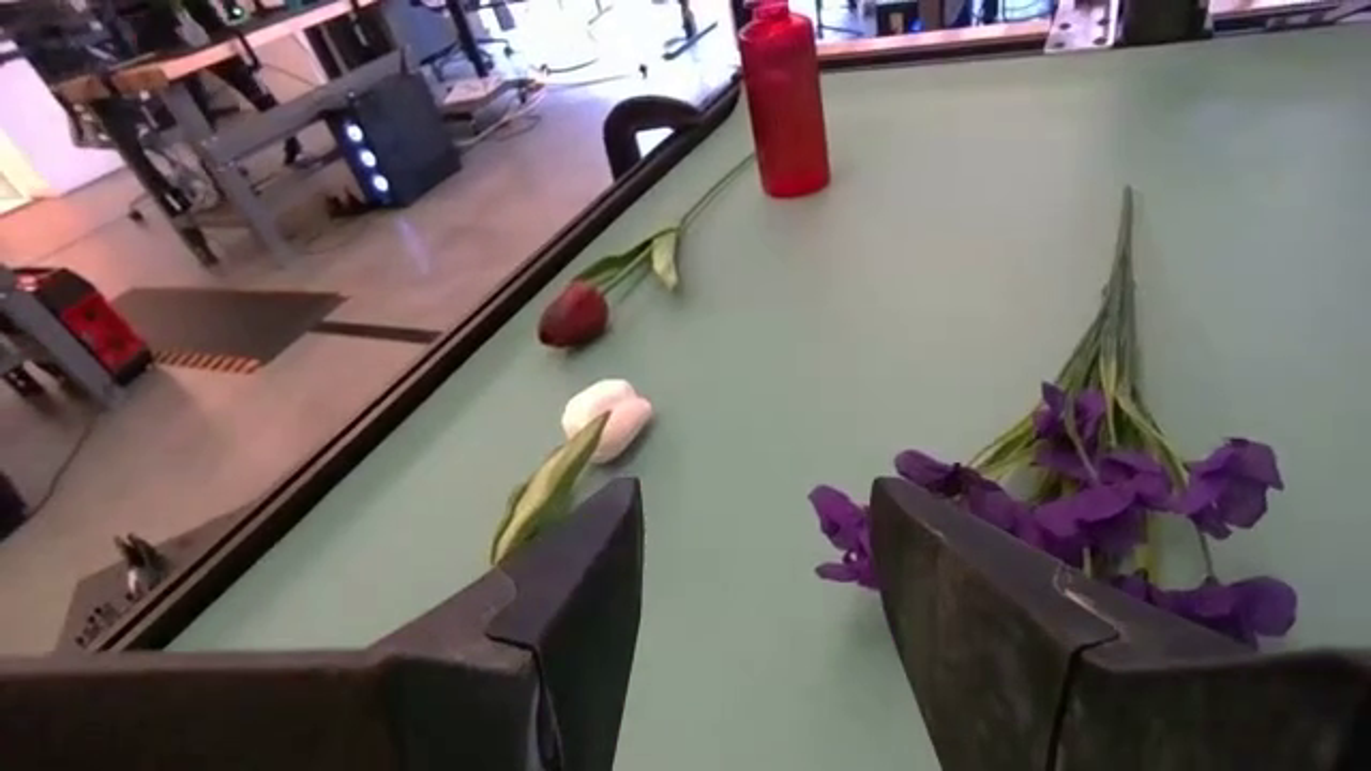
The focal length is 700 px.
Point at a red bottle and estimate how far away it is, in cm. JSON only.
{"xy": [782, 101], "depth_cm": 47.1}
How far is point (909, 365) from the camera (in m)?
0.338
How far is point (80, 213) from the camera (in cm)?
410.5
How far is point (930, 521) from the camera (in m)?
0.087
